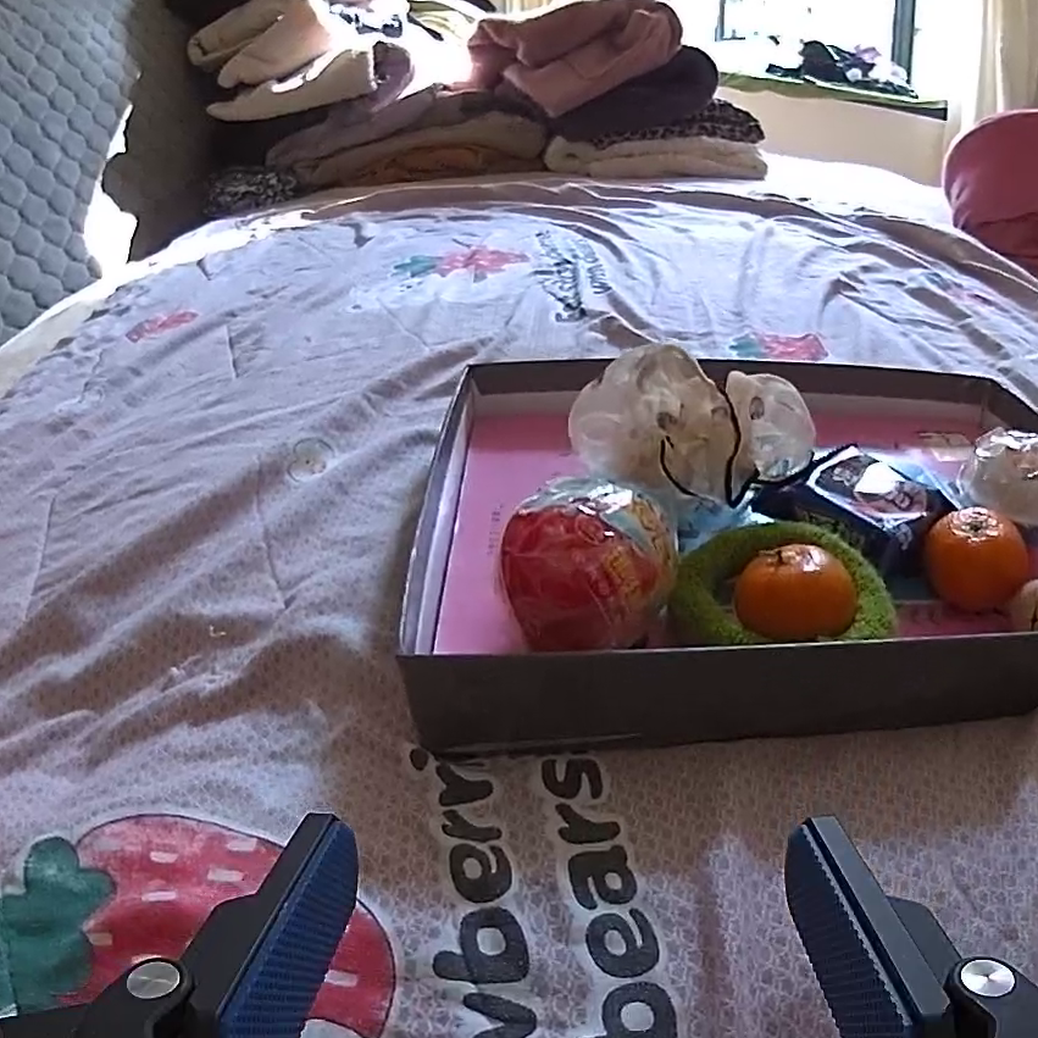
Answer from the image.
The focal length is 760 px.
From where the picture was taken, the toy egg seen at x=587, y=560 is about 0.206 m away.
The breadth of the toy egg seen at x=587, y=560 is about 0.053 m.
